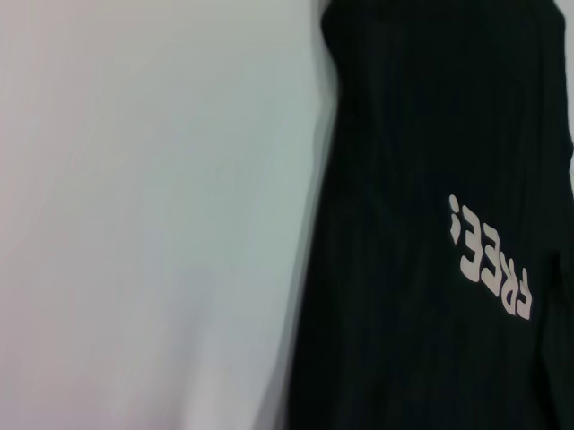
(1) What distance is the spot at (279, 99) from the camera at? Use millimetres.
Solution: About 255 millimetres from the camera.
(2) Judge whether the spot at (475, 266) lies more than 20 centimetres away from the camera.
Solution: yes
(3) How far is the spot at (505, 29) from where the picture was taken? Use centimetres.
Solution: 54.7 centimetres, roughly.
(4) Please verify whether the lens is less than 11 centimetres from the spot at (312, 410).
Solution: no
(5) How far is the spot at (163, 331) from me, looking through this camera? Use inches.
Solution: 7.3 inches.
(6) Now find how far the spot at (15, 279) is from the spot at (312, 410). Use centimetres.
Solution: Approximately 14.0 centimetres.
